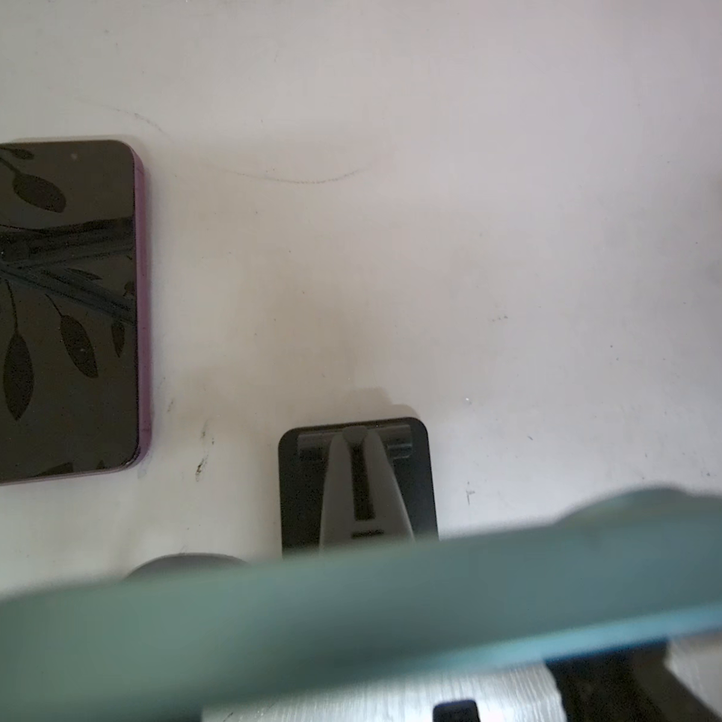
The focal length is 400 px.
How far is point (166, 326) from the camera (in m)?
0.193
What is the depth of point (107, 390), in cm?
17.9
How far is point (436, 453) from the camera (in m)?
0.197
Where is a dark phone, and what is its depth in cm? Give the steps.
Location: (56, 382)
Endpoints: (57, 142), (57, 475)
Size in pixels = 475 - 142 = 333 px
True size ≈ 14.6 cm
Depth = focal length × true size / size in pixels = 400 × 14.6 / 333 = 17.5 cm
